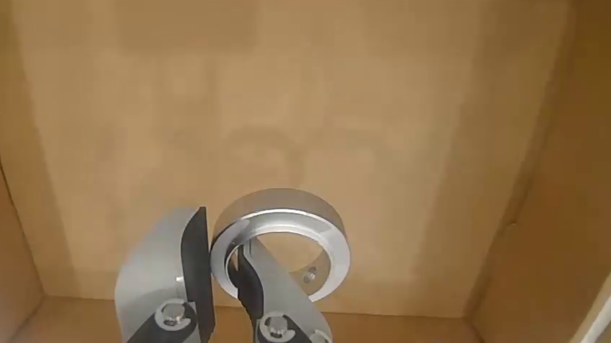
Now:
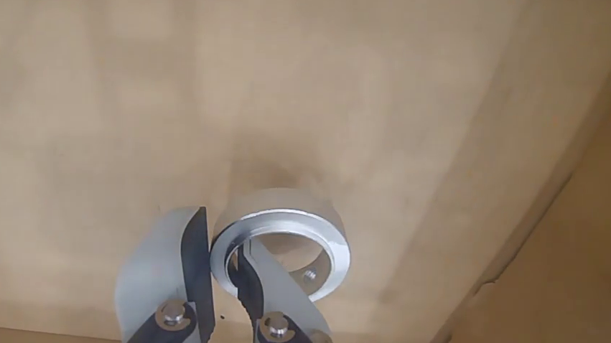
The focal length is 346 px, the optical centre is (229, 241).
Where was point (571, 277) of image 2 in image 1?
[567, 196]
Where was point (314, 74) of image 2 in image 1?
[353, 74]
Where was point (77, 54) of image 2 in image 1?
[198, 76]
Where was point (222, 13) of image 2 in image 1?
[291, 42]
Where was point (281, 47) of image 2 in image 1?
[329, 59]
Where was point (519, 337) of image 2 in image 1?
[541, 258]
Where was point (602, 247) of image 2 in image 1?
[583, 166]
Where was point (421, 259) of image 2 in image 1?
[450, 209]
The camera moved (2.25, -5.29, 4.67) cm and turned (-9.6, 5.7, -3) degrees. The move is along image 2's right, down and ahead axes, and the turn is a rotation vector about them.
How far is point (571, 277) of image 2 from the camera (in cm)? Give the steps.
Match in image 1: (567, 196)
Lens distortion: too large to triangulate
Estimated depth: about 11.8 cm
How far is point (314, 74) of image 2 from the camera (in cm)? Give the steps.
Match in image 1: (353, 74)
Lens distortion: small
With the camera's turn undone = (353, 74) rotated by (9.6, -5.7, 3) degrees = (336, 9)
Shift in y = 9 - 74 = -65 px
Pixels from centre = 9 - 241 = -232 px
Depth = (focal length * move down - pixels from centre * move ahead) / shift = (346 * (-5.29) - (-232) * 4.67) / (-65) = (-1830.34 - (-1083.44)) / (-65) = -746.9 / (-65) = 11.5 cm
